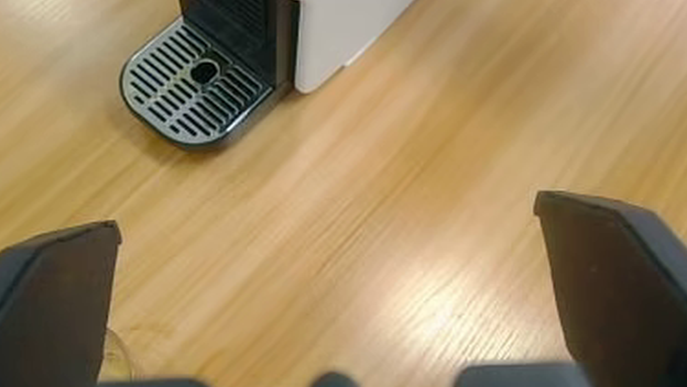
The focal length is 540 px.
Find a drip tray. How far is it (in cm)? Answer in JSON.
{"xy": [185, 88], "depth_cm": 35.4}
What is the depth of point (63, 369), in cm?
9.5
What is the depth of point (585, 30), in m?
0.435
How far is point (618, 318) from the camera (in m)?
0.091
